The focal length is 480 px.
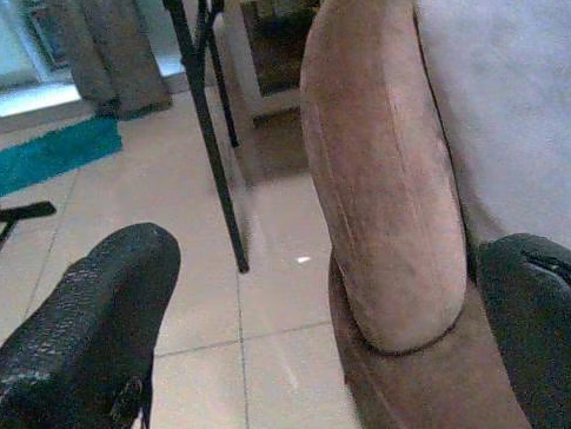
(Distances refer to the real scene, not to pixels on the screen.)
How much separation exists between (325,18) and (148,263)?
477 millimetres

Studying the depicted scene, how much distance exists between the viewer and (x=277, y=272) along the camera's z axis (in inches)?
41.32

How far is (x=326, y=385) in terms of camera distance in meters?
0.855

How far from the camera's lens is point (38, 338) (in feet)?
0.203

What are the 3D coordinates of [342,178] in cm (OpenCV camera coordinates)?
(5.0, -3.1, 41.9)

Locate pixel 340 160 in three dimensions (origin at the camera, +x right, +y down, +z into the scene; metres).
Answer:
(0.049, -0.047, 0.422)

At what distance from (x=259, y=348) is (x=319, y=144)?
0.592 metres

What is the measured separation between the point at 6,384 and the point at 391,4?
517 millimetres

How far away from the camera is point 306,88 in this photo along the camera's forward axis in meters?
0.470

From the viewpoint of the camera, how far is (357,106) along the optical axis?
1.423 feet

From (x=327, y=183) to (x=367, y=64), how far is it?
0.123m

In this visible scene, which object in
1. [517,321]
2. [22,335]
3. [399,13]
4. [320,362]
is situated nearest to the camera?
[22,335]

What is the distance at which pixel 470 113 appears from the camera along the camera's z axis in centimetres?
42.7

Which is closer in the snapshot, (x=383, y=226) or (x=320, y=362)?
(x=383, y=226)

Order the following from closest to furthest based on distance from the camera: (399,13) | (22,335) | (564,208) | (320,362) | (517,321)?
(22,335)
(517,321)
(564,208)
(399,13)
(320,362)

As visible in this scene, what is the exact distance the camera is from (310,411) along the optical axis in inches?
32.37

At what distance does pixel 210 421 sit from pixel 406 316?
0.528 m

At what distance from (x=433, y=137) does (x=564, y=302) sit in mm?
411

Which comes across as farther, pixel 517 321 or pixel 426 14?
pixel 426 14

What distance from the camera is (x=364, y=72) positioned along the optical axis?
0.447 metres

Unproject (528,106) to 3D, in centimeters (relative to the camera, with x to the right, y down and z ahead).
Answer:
(19.3, -8.6, 37.8)

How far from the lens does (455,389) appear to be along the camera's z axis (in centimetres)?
46.7

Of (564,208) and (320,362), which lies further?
(320,362)
